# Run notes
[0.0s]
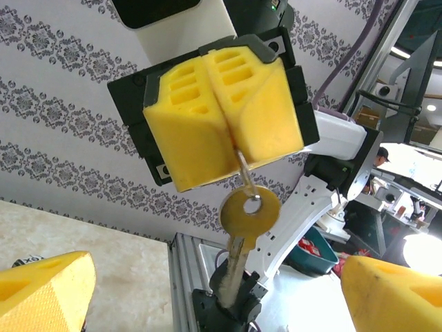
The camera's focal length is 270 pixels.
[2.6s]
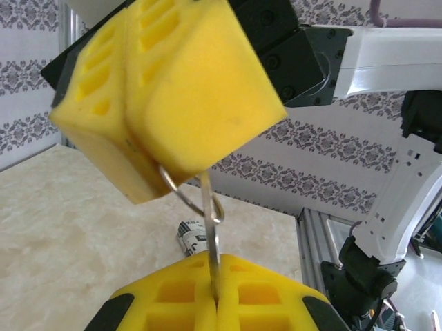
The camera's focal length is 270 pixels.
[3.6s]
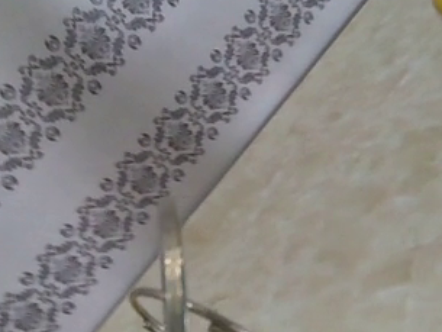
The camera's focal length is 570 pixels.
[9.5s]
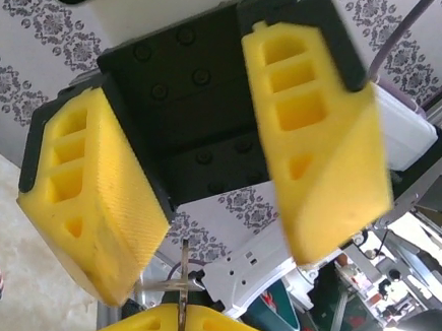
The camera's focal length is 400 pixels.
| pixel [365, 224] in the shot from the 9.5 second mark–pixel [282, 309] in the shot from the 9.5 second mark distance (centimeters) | 102 |
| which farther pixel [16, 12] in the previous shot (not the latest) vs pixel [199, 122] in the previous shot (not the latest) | pixel [199, 122] in the previous shot (not the latest) |
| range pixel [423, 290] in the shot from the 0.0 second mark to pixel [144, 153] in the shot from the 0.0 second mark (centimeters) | 13 |
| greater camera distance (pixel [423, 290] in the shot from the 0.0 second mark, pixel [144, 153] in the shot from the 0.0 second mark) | pixel [144, 153] in the shot from the 0.0 second mark |
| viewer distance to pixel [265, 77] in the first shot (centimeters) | 8 |
